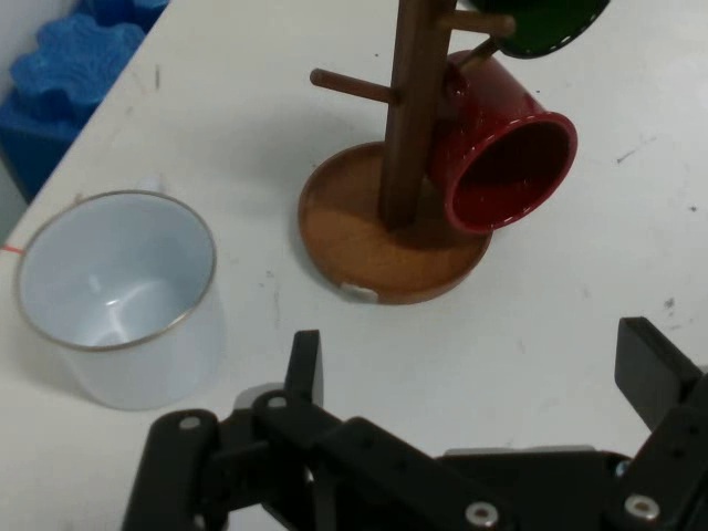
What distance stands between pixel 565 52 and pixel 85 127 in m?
0.444

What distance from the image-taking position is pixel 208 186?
20.98 inches

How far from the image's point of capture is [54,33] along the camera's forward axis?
680 mm

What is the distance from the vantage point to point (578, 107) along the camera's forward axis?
1.984ft

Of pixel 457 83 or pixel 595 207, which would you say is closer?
pixel 457 83

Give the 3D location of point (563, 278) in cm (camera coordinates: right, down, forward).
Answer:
(15.7, 1.0, 50.4)

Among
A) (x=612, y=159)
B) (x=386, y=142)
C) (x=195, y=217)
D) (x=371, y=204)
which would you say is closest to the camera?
(x=195, y=217)

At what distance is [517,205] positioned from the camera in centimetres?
47.5

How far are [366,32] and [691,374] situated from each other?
22.08 inches

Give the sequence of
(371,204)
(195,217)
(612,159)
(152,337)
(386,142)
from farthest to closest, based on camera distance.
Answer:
1. (612,159)
2. (371,204)
3. (386,142)
4. (195,217)
5. (152,337)

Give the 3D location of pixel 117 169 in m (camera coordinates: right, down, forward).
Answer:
(-0.189, -0.076, 0.538)

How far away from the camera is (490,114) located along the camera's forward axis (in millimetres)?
405

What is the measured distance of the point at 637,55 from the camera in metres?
0.650

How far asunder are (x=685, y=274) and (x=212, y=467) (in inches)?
18.72

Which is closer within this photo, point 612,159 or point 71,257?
point 71,257

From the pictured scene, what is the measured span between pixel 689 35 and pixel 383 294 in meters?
0.449

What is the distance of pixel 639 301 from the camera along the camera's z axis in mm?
496

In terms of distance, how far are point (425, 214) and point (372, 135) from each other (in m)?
0.106

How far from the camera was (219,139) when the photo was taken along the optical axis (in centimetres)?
56.1

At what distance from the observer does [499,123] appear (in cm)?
40.0

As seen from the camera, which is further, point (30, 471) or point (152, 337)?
point (30, 471)

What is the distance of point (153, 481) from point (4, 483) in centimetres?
34.4

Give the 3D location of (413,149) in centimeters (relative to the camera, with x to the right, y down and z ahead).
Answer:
(3.7, -7.3, 42.7)
